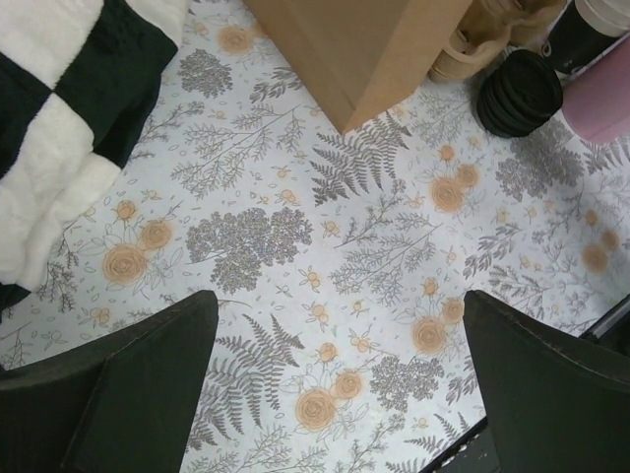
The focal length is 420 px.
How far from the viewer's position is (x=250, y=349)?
429 mm

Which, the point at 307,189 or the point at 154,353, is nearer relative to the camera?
the point at 154,353

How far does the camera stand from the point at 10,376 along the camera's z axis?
8.1 centimetres

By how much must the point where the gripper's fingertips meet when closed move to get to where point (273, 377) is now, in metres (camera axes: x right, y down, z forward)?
(-0.051, 0.121, 0.277)

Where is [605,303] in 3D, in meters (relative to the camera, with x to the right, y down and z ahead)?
(0.375, 0.086, 0.512)

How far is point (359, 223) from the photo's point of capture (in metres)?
0.482

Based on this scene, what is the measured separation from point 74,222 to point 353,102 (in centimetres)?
30.5

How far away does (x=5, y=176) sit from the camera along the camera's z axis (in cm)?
31.5

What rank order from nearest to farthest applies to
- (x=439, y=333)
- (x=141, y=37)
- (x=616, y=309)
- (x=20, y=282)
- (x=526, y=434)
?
1. (x=526, y=434)
2. (x=20, y=282)
3. (x=141, y=37)
4. (x=439, y=333)
5. (x=616, y=309)

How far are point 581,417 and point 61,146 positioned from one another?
0.391m

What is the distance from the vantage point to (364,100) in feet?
1.435

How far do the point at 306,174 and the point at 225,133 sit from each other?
100mm

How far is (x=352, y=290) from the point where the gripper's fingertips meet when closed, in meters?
0.317

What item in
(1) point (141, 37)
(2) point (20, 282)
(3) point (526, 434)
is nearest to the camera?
(3) point (526, 434)

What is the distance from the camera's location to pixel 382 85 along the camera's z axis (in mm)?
431

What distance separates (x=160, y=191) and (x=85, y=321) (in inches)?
5.69

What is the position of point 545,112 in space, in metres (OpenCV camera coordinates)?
(0.284, -0.152, 0.498)

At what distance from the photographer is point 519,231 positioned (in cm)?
51.6

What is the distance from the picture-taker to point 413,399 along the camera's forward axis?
44.3 centimetres

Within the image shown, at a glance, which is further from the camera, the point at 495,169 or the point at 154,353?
the point at 495,169

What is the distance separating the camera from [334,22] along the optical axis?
39.8 cm

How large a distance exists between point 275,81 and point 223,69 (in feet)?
0.195

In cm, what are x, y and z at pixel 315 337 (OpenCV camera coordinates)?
(0.1, 10.5, 44.3)

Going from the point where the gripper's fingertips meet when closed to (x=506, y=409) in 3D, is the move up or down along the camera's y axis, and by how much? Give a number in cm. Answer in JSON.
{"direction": "down", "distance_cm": 2.5}

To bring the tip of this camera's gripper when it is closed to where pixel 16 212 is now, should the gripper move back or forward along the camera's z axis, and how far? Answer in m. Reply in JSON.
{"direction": "forward", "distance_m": 0.181}

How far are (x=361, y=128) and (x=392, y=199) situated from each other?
3.75 inches

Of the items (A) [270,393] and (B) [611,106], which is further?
(B) [611,106]
